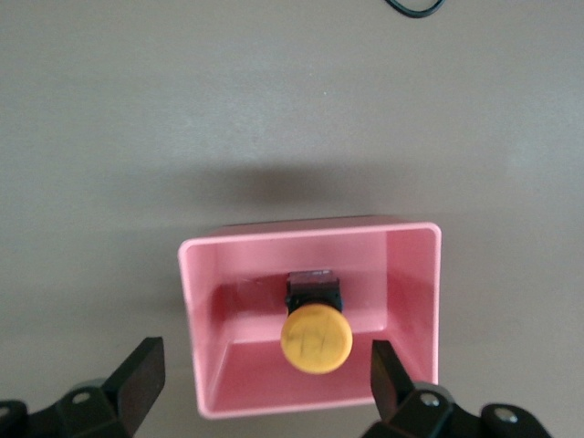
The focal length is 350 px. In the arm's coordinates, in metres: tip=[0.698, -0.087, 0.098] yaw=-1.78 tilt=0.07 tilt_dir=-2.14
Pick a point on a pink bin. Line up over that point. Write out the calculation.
Pink bin: pixel (384, 260)
Spot straight below the gripper: (269, 280)
Offset right in the image ≈ 0.088 m
Offset up in the image ≈ 0.013 m
Image right, in the arm's axes = (cos(yaw), sin(yaw)) = (cos(-1.78), sin(-1.78)) = (-0.208, -0.978)
Image up, in the arm's axes = (-sin(yaw), cos(yaw)) = (0.978, -0.208)
Move = offset right × image right + offset up × image up = 0.088 × (-0.208, -0.978) + 0.013 × (0.978, -0.208) = (-0.006, -0.089) m
New position = tip + move = (0.698, -0.087) + (-0.006, -0.089) = (0.692, -0.176) m
Distance to move = √((-0.006)² + (-0.089)²) = 0.089 m
Already lined up (within 0.02 m)? 0.089 ≥ 0.02, so no
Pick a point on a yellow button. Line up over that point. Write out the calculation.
Yellow button: pixel (317, 337)
Spot straight below the gripper: (269, 280)
Offset right in the image ≈ 0.025 m
Offset up in the image ≈ -0.008 m
Image right, in the arm's axes = (cos(yaw), sin(yaw)) = (cos(-1.78), sin(-1.78)) = (-0.208, -0.978)
Image up, in the arm's axes = (-sin(yaw), cos(yaw)) = (0.978, -0.208)
Move = offset right × image right + offset up × image up = 0.025 × (-0.208, -0.978) + (-0.008) × (0.978, -0.208) = (-0.013, -0.023) m
New position = tip + move = (0.698, -0.087) + (-0.013, -0.023) = (0.685, -0.110) m
Distance to move = √((-0.013)² + (-0.023)²) = 0.026 m
Already lined up (within 0.02 m)? 0.026 ≥ 0.02, so no
